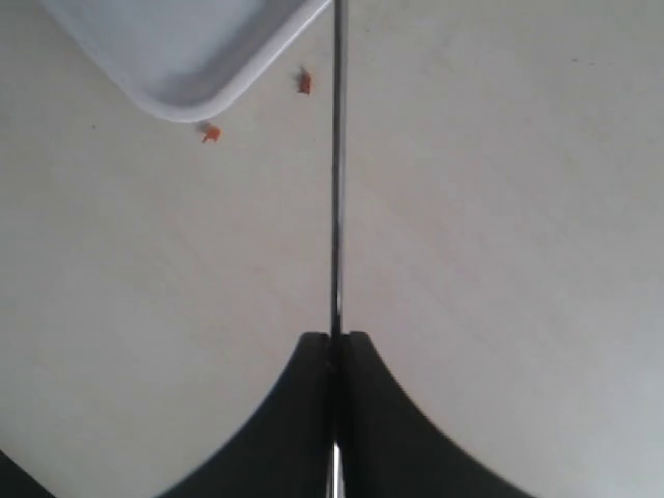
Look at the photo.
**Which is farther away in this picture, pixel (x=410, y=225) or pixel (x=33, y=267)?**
pixel (x=33, y=267)

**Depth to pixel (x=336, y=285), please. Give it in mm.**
237

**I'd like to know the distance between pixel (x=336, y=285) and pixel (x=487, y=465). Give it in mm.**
117

